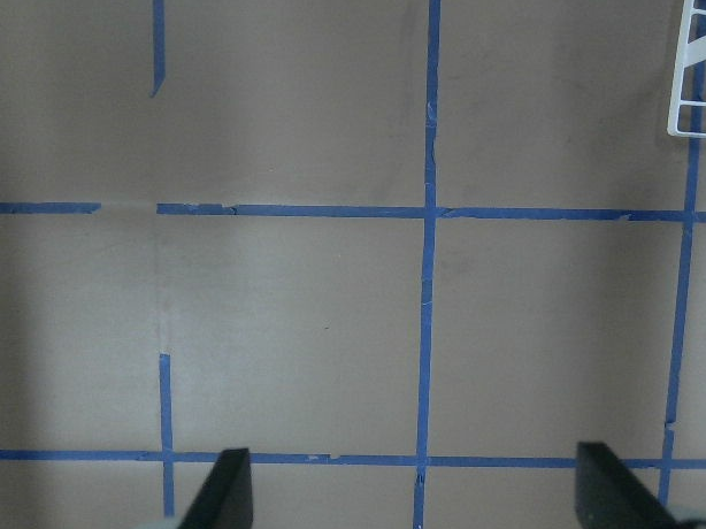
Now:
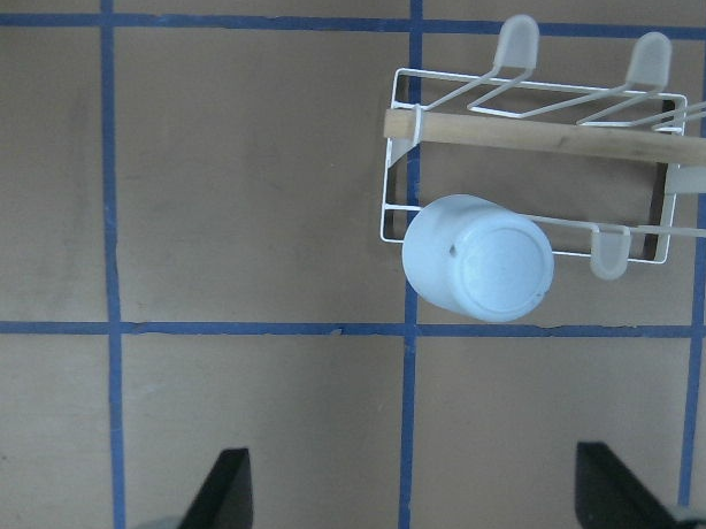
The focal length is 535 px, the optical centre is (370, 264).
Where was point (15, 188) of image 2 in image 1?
[351, 87]
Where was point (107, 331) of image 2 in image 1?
[423, 215]
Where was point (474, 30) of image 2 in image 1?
out of view
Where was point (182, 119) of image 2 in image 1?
[500, 26]
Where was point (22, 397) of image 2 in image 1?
[345, 274]
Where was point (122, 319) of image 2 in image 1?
[437, 204]
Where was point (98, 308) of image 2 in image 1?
[417, 195]
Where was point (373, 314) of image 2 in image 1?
[657, 202]
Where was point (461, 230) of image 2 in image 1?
out of view
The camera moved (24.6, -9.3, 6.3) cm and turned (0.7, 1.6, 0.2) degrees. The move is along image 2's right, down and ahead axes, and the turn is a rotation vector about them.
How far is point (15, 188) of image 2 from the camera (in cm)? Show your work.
Match in image 1: (351, 87)
Lens distortion: small
With the camera's turn undone = (351, 87) rotated by (-0.7, -1.6, -0.2) degrees = (336, 94)
Disparity in x = 336 - 15 = 321 px
Pixels from centre = 336 - 370 = -34 px
Depth = (focal length × move right - pixels from centre × move ahead) / disparity = (535 × 24.6 - (-34) × 6.3) / 321 = (13161 - (-214.2)) / 321 = 13375.2 / 321 = 41.7 cm
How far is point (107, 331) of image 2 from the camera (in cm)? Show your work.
Match in image 1: (423, 215)
Lens distortion: small
With the camera's turn undone = (423, 215) rotated by (-0.7, -1.6, -0.2) degrees = (408, 222)
Disparity in x = 408 - 107 = 301 px
Pixels from centre = 408 - 370 = 38 px
Depth = (focal length × move right - pixels from centre × move ahead) / disparity = (535 × 24.6 - 38 × 6.3) / 301 = (13161 - 239.4) / 301 = 12921.6 / 301 = 42.9 cm
